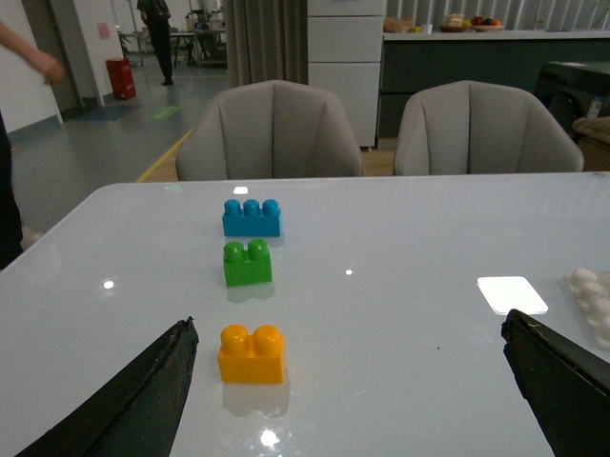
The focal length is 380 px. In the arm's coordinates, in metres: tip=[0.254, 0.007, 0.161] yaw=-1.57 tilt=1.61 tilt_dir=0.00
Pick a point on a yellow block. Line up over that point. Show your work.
Yellow block: pixel (253, 353)
Where the gripper would land: below the picture
Gap right in the picture ≈ -0.050 m
Gap up in the picture ≈ 0.192 m
Picture right, in the arm's axes = (cos(yaw), sin(yaw)) = (cos(-1.57), sin(-1.57)) = (0.001, -1.000)
Picture up, in the arm's axes = (-sin(yaw), cos(yaw)) = (1.000, 0.001)
Move = gap right × picture right + gap up × picture up = -0.050 × (0.001, -1.000) + 0.192 × (1.000, 0.001) = (0.192, 0.050) m
Target = tip + move = (0.254, 0.007) + (0.192, 0.050) = (0.446, 0.057) m
Distance to move = √(0.192² + 0.050²) = 0.198 m
Lined up before moving (within 0.02 m)? 0.198 ≥ 0.02, so no
